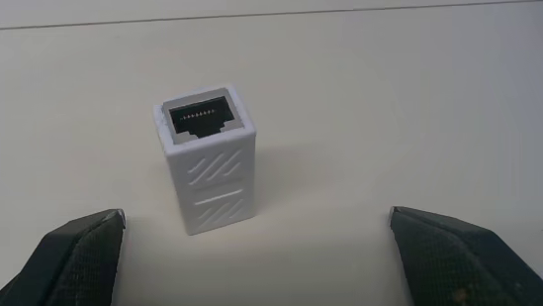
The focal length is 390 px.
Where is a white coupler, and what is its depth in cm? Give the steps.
Pixel: (205, 160)
Edge pixels: (170, 170), (254, 146)
Span in pixels = sqrt((254 - 170)**2 + (170 - 146)**2) = 87 px
Actual span ~ 2.0 cm
Depth = focal length * actual span / span in pixels = 390 * 2.0 / 87 = 9.0 cm
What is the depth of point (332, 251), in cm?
10.2
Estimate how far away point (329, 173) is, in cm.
11.6
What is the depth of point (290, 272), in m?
0.099
